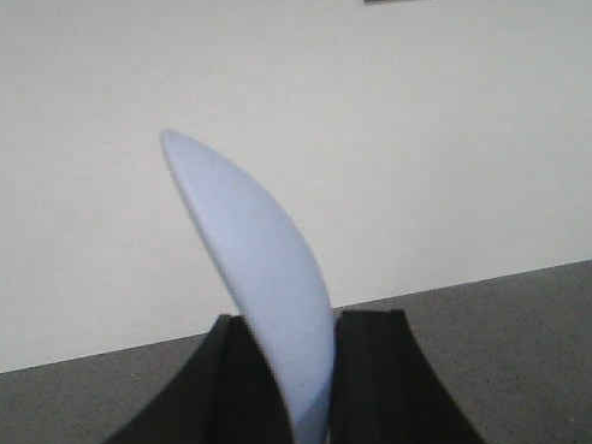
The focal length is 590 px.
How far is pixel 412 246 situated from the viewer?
2.419 feet

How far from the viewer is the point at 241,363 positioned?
0.339 feet

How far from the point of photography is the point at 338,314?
733 millimetres

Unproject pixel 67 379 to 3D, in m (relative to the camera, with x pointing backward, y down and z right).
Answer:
(-0.657, 0.170, -0.245)

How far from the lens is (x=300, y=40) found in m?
0.615

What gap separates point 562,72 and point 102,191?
540mm

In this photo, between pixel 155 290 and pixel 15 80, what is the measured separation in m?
0.264

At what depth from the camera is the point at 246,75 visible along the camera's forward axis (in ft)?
2.024

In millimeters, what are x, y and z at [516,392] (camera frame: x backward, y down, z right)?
(-577, 165, 213)

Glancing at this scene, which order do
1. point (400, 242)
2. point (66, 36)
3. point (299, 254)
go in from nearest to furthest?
point (299, 254) < point (66, 36) < point (400, 242)

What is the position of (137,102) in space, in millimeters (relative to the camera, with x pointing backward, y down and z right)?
(-604, -121, -160)

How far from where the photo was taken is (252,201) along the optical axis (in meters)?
0.104

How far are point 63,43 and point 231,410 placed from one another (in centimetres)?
56.0

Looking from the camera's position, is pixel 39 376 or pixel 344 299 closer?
pixel 39 376

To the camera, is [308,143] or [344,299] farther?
[344,299]

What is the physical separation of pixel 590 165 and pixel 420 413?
75.7 cm

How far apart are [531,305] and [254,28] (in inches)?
17.85

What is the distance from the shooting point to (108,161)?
24.40 inches

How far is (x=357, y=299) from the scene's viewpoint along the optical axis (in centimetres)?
74.9

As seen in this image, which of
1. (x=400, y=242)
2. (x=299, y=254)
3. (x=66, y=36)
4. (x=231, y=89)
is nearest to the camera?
(x=299, y=254)

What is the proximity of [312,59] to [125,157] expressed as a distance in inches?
8.67

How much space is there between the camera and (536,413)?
0.548 metres
